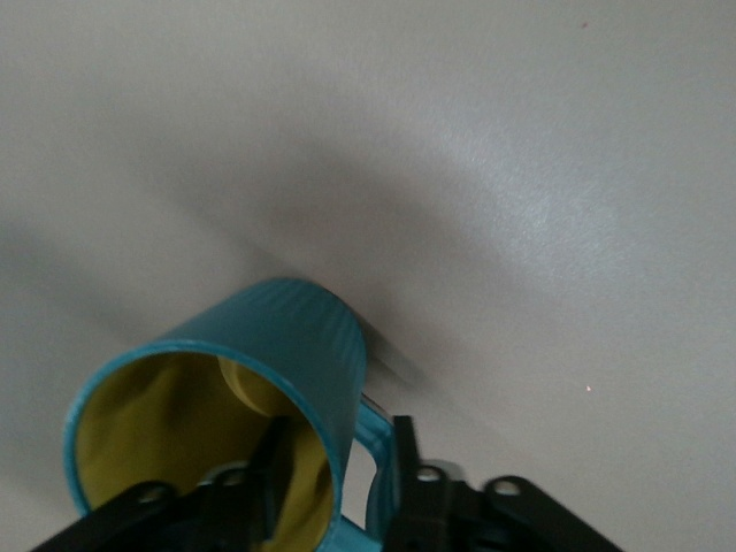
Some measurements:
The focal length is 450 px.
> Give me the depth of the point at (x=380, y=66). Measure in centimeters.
18.6 cm
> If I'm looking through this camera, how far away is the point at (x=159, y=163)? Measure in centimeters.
20.5 cm
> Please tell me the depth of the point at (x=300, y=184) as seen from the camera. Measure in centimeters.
20.0 cm
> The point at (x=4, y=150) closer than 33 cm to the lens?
Yep
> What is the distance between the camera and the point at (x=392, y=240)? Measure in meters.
0.201 m
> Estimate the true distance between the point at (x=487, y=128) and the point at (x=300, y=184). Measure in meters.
0.084 m
